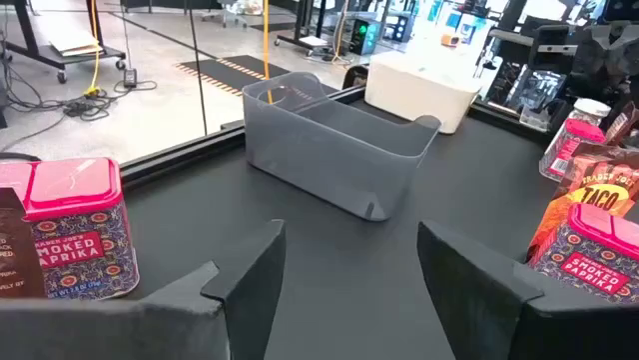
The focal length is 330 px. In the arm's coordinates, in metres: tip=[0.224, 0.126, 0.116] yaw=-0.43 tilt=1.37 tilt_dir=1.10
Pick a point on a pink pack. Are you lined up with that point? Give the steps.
Pink pack: at (70, 189)
Where the gripper would land if lowered straight down: below the picture
Error right in the picture ≈ -0.138 m
Error up in the picture ≈ 0.059 m
Picture right, in the arm's axes = (cos(yaw), sin(yaw)) = (cos(-0.43), sin(-0.43)) = (0.909, -0.417)
Picture up, in the arm's axes = (-sin(yaw), cos(yaw)) = (0.417, 0.909)
Move = error right · picture right + error up · picture up = -0.138 · (0.909, -0.417) + 0.059 · (0.417, 0.909) = (-0.101, 0.111) m
New position = tip + move = (0.224, 0.126) + (-0.101, 0.111) = (0.123, 0.237) m
Distance to move = √((-0.101)² + 0.111²) = 0.150 m
Lined up (within 0.02 m)? 0.150 ≥ 0.02, so no
